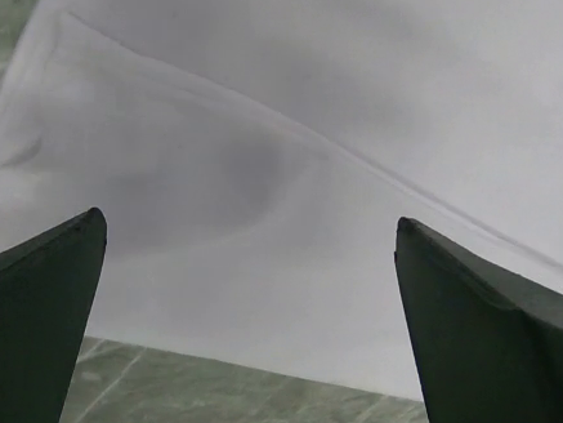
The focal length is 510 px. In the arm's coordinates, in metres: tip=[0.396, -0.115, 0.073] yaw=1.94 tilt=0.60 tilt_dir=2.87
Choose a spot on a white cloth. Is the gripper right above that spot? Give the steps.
White cloth: at (284, 53)
Going straight down, the gripper lands at: (200, 157)
Gap right in the picture: about 0.034 m
Gap up in the picture: about 0.038 m
Picture right, in the arm's axes = (cos(yaw), sin(yaw)) = (cos(1.94), sin(1.94)) = (-0.361, 0.933)
Picture up, in the arm's axes = (-sin(yaw), cos(yaw)) = (-0.933, -0.361)
Move = gap right * picture right + gap up * picture up = 0.034 * (-0.361, 0.933) + 0.038 * (-0.933, -0.361) = (-0.048, 0.018) m
Target = tip + move = (0.396, -0.115) + (-0.048, 0.018) = (0.348, -0.097) m
Length of the move = sqrt((-0.048)^2 + 0.018^2) = 0.051 m
Lined up (within 0.02 m)? 0.051 >= 0.02, so no
